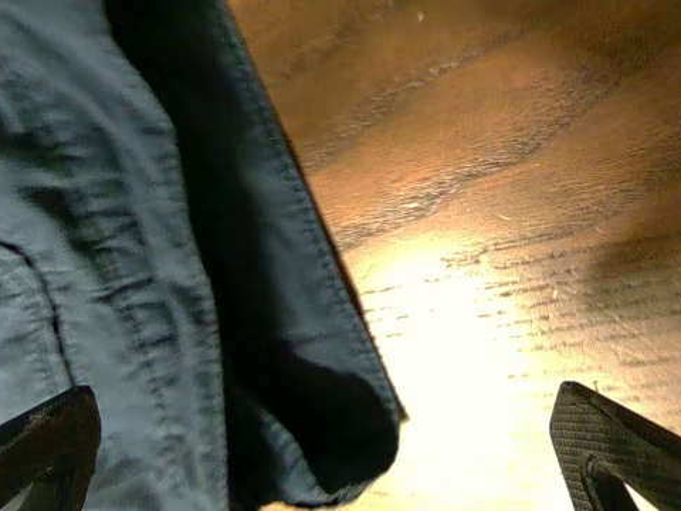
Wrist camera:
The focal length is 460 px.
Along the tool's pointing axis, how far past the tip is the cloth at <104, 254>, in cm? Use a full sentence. The forward distance from the fingertips along the gripper's pointing direction to the cloth at <104, 254> is 8.3 centimeters.
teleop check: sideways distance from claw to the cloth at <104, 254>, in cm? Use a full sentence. To line the gripper up with the cloth at <104, 254>, it needs to move 8.2 centimeters left.
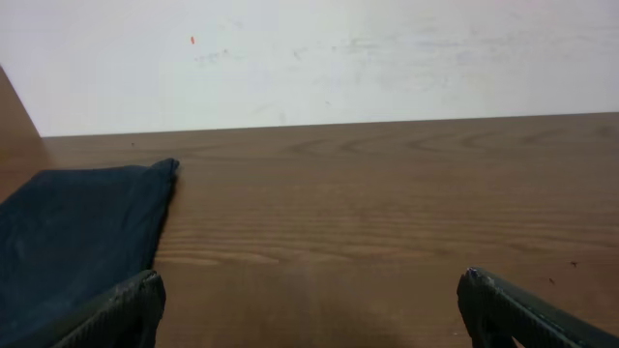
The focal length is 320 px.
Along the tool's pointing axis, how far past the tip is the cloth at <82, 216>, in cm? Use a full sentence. The forward distance from the fingertips along the gripper's pointing direction to the cloth at <82, 216> is 24.3 centimeters.
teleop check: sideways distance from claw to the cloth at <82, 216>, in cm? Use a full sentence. To line the gripper up with the cloth at <82, 216>, it needs to move 27.6 centimeters left.
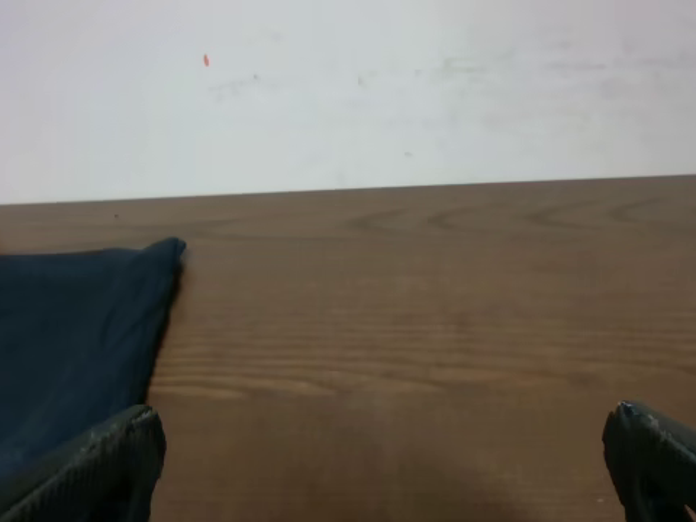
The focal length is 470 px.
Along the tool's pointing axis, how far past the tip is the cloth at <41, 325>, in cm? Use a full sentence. The forward distance from the fingertips along the gripper's pointing direction to the cloth at <41, 325> is 24.1 centimeters.
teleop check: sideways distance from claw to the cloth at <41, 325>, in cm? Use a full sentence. To line the gripper up with the cloth at <41, 325>, it needs to move 27.5 centimeters left.
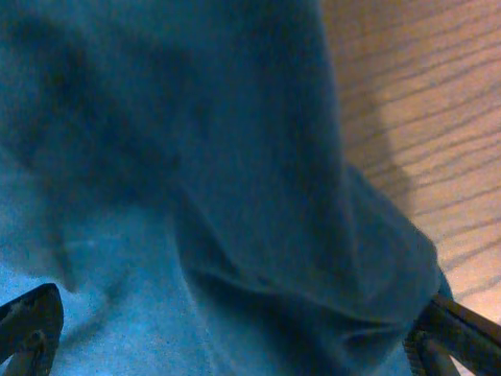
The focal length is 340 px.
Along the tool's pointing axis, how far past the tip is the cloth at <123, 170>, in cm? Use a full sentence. The forward distance from the fingertips along the gripper's pointing direction to the cloth at <123, 170> is 5.7 centimeters.
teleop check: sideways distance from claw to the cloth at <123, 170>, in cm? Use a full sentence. To line the gripper up with the cloth at <123, 170>, it needs to move 4.2 centimeters left.
